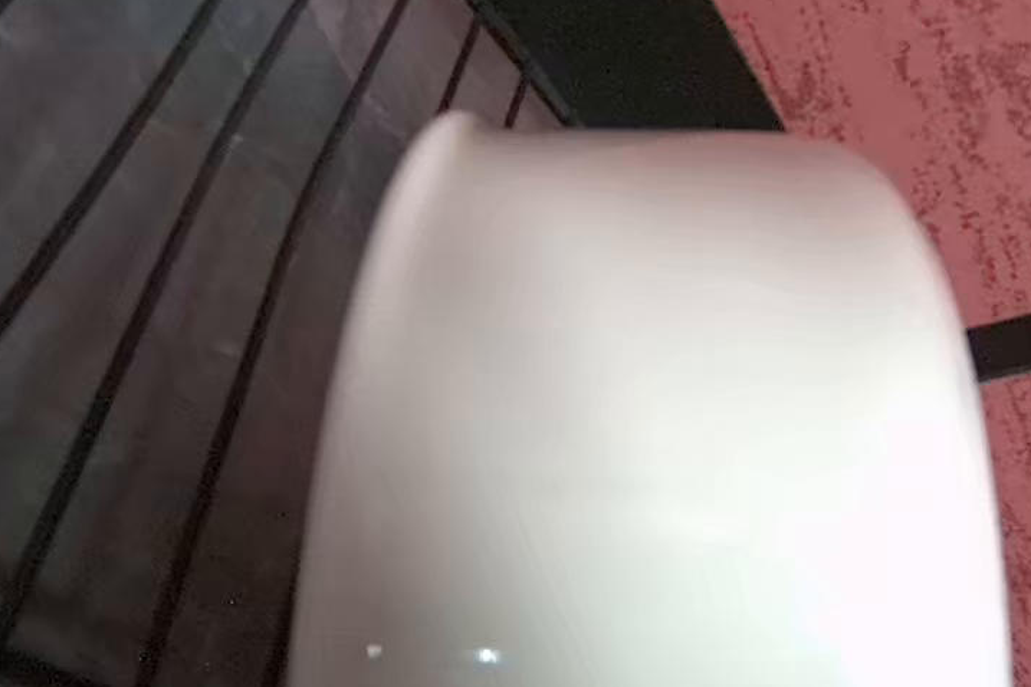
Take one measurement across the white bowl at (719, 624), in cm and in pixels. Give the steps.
Physical span ≈ 5.3 cm
Edge pixels: (295, 624), (1005, 624)
Span in the image = 1005 − 295 = 710 px
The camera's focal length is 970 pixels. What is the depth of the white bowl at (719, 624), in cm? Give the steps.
Distance from the camera = focal length × physical span / span in the image = 970 × 5.3 / 710 = 7.2 cm
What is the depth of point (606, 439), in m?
0.074
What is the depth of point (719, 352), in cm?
7.9
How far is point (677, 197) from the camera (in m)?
0.090
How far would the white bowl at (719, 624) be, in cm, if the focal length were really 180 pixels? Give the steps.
Distance from the camera = focal length × physical span / span in the image = 180 × 5.3 / 710 = 1.3 cm
